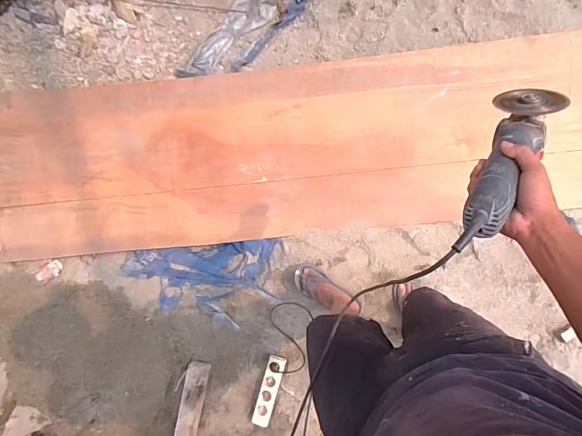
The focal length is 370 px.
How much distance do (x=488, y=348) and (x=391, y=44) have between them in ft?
3.840

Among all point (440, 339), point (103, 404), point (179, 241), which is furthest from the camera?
point (179, 241)

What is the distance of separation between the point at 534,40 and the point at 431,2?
0.379 metres

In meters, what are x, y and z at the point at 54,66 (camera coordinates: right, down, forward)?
(-0.857, -0.554, 1.509)

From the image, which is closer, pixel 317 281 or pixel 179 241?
pixel 317 281

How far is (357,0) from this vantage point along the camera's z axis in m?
1.375

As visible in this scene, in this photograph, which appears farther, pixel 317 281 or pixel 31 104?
pixel 31 104

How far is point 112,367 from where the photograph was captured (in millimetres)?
1266

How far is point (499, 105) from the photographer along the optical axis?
53.8cm

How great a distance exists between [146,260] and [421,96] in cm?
113.8

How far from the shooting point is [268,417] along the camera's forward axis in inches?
50.90

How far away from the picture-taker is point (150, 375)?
4.270 ft

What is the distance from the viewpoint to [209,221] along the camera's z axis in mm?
1403

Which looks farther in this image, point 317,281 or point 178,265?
point 178,265

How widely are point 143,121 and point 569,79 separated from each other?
1.520m

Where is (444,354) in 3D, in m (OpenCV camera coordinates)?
(0.213, 0.188, 0.489)

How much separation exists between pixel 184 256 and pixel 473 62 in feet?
4.041

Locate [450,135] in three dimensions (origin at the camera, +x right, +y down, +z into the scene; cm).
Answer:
(56.2, -29.0, 126.0)

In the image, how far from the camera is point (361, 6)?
53.82 inches

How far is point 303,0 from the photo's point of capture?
4.752ft

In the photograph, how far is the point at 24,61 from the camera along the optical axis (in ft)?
4.911

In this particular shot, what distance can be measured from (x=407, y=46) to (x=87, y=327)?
1489 millimetres

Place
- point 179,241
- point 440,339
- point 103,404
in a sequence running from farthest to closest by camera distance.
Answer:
1. point 179,241
2. point 103,404
3. point 440,339
